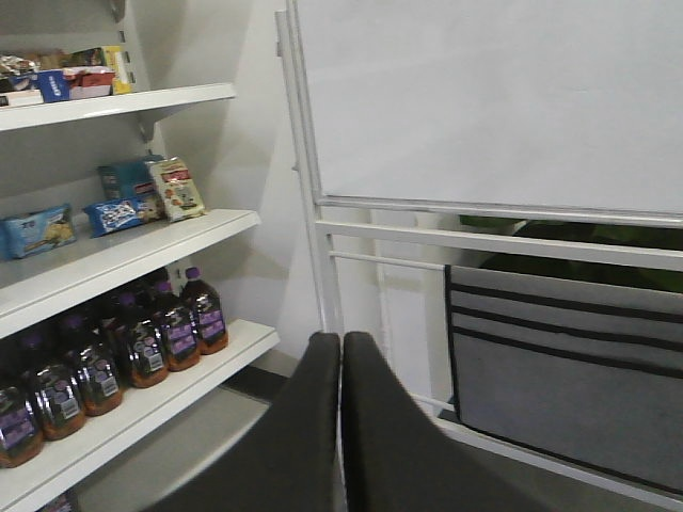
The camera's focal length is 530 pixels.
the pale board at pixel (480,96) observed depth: 69.9 centimetres
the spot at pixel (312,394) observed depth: 8.8 centimetres
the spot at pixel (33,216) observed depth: 109.3 centimetres
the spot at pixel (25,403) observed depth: 91.4 centimetres
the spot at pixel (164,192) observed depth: 122.0 centimetres
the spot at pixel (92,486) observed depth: 114.1 centimetres
